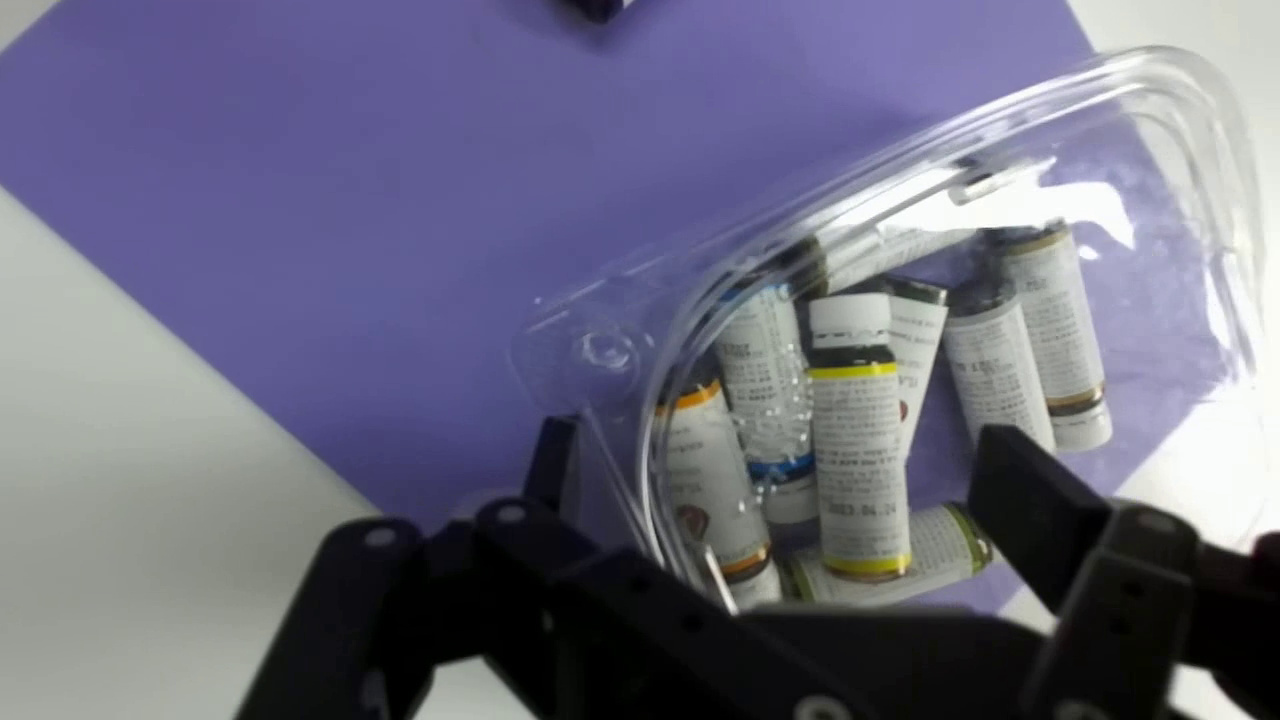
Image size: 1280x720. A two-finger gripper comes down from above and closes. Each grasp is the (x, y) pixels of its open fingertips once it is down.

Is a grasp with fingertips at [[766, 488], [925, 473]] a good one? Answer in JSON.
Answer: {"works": true}

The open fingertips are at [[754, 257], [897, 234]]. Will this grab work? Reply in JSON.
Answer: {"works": false, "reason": "misses"}

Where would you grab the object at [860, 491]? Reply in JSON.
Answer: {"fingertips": [[776, 441], [919, 418]]}

